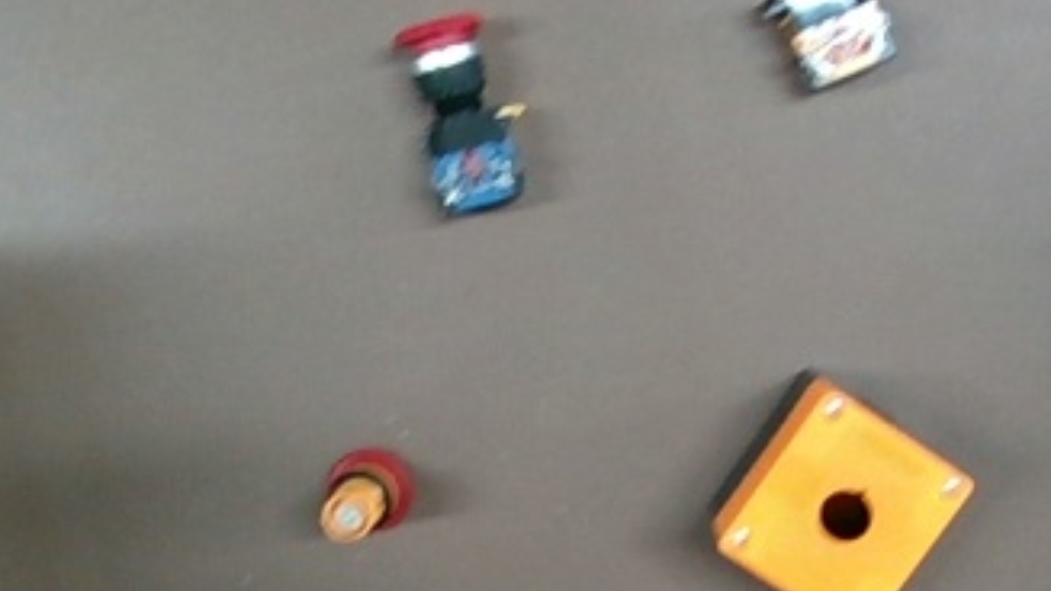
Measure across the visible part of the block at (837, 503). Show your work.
Actual span: about 8.0 cm
Opposite edges: (779, 590), (891, 425)
Span in the image = sqrt((891 - 779)^2 + (590 - 425)^2) = 199 px
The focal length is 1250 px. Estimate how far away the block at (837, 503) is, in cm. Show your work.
Distance = focal length * actual span / span in the image = 1250 * 8.0 / 199 = 50.3 cm
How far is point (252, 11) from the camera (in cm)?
52.8
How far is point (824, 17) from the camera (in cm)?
49.5
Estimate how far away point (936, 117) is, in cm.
53.0
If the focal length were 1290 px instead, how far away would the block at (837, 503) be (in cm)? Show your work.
Distance = focal length * actual span / span in the image = 1290 * 8.0 / 199 = 51.9 cm
